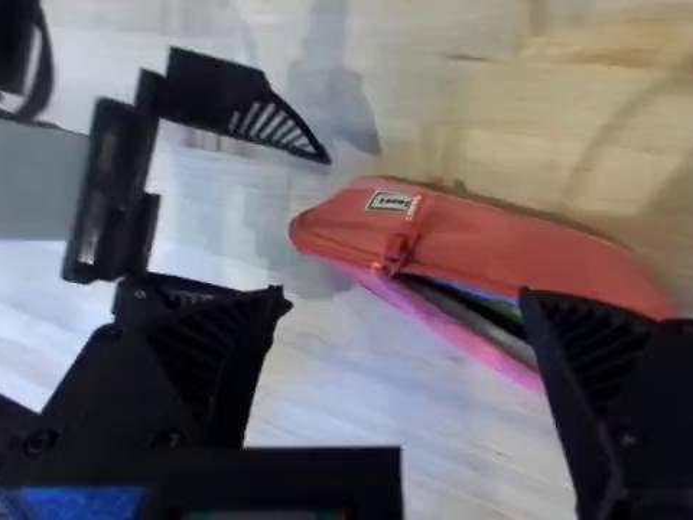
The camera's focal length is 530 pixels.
Checking the spot at pixel (254, 184) against the spot at pixel (364, 70), the farther from the camera turns out to be the spot at pixel (254, 184).
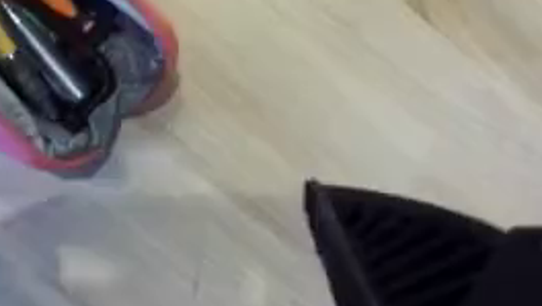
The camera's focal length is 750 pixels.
Checking the spot at pixel (23, 79) against the spot at pixel (333, 87), the farther from the camera turns out to be the spot at pixel (333, 87).
